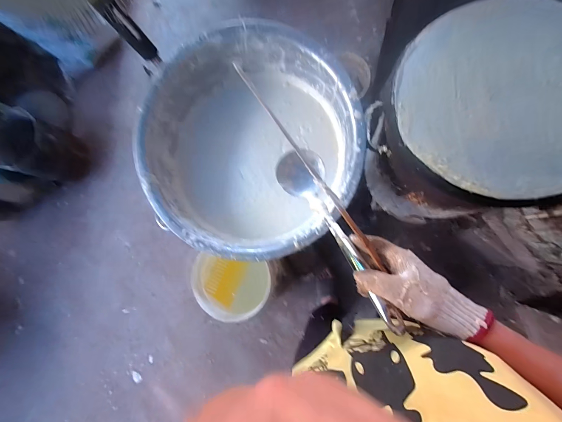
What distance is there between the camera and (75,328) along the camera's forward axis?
4.731 feet

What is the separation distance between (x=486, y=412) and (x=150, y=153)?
753 millimetres

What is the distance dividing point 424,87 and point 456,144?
0.12m

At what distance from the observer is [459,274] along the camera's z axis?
3.932 ft

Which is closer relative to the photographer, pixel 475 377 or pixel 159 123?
pixel 475 377

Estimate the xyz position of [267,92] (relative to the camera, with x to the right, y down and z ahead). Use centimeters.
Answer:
(-3.7, -33.3, 76.8)

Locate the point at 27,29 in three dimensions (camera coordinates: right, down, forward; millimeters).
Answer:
(-1266, -906, 1378)

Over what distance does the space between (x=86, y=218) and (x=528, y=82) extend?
1805 mm

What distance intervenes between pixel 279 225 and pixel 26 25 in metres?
1.67

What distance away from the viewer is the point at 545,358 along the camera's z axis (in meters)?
0.26

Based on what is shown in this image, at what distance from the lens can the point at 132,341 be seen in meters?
1.37

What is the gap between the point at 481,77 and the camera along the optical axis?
0.47 metres

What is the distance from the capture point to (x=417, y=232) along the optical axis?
1.20 metres

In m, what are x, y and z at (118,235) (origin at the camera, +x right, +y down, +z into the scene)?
(-0.837, 0.128, 1.409)

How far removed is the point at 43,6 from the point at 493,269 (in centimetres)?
230.2

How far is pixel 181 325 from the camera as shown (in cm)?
136.0

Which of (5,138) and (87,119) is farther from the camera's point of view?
(87,119)

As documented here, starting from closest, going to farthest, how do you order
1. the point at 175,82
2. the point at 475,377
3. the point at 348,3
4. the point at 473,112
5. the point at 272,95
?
the point at 475,377, the point at 473,112, the point at 175,82, the point at 272,95, the point at 348,3

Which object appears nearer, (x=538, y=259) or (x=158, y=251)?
(x=538, y=259)

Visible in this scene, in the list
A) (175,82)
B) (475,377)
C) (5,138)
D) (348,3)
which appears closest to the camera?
(475,377)

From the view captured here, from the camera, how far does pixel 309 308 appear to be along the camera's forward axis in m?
1.25

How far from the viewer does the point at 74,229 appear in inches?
58.52

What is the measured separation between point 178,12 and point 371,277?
1881mm
